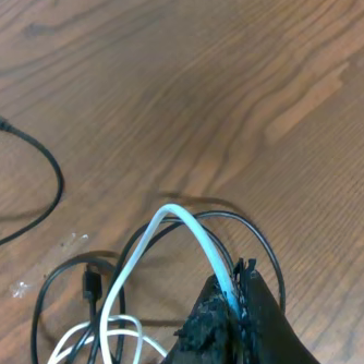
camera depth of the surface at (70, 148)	374 mm
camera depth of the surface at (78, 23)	420 mm
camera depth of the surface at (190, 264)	320 mm
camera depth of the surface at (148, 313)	315 mm
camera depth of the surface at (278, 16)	379 mm
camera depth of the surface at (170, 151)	355 mm
